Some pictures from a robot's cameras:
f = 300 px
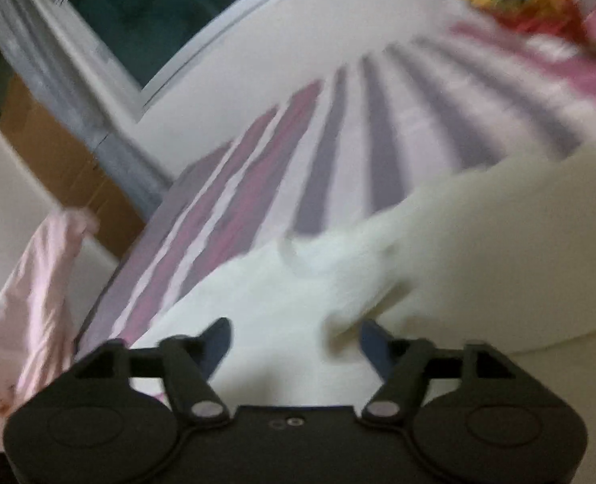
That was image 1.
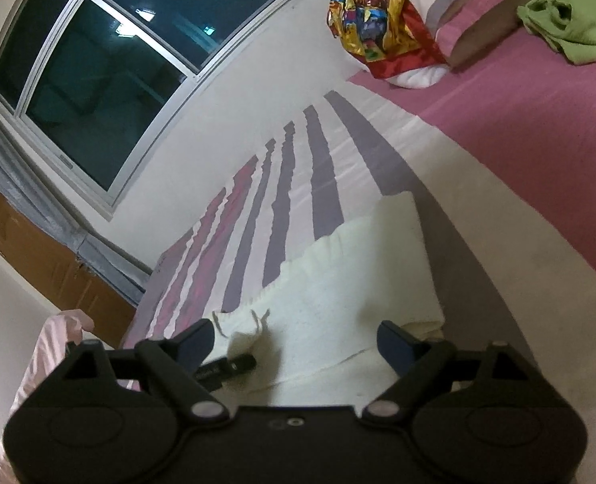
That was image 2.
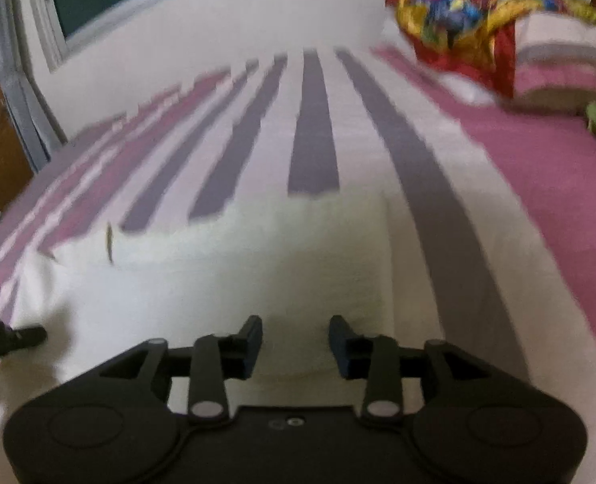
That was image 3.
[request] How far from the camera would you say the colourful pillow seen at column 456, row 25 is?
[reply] around 12.9 inches
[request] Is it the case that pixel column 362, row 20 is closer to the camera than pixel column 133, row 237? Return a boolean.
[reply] false
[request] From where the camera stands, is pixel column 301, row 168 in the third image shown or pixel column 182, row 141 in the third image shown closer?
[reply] pixel column 301, row 168 in the third image shown
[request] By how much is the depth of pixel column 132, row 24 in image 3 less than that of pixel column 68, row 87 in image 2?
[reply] 10.2 inches
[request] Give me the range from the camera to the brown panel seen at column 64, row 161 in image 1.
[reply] around 54.4 inches
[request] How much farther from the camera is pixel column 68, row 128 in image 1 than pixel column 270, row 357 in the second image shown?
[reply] 30.5 inches
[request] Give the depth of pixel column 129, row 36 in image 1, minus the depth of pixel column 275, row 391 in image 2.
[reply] 28.6 inches
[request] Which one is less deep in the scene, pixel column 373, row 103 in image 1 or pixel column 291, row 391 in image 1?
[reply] pixel column 291, row 391 in image 1
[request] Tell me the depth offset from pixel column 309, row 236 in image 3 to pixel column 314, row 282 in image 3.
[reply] around -1.3 inches
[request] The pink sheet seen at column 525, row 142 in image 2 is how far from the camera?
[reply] around 8.4 inches
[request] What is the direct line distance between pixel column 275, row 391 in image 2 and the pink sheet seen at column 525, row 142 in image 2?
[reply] around 13.5 inches
